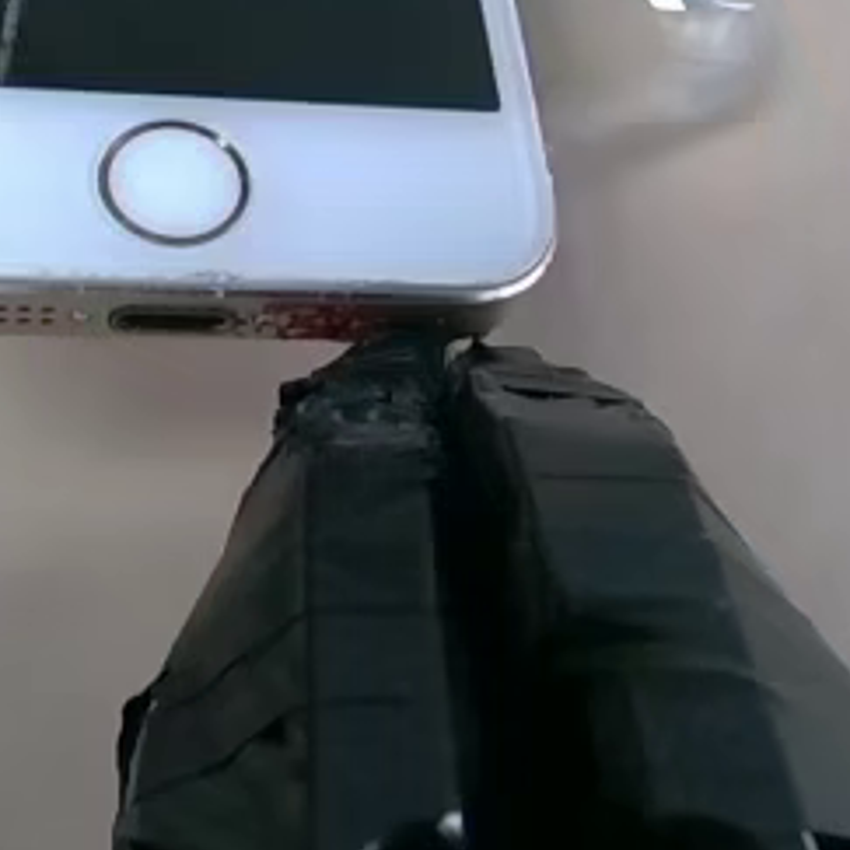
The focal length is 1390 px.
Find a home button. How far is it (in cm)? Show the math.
Pixel: (173, 176)
Endpoints: (99, 185), (250, 185)
Size in the image = 250 - 99 = 151 px
Real size: about 1.1 cm
Depth = focal length * real size / size in the image = 1390 * 1.1 / 151 = 10.1 cm
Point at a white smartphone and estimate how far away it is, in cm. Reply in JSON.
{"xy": [148, 47], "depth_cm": 10.2}
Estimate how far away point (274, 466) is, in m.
0.080
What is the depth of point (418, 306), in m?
0.099
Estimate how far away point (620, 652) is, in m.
0.063
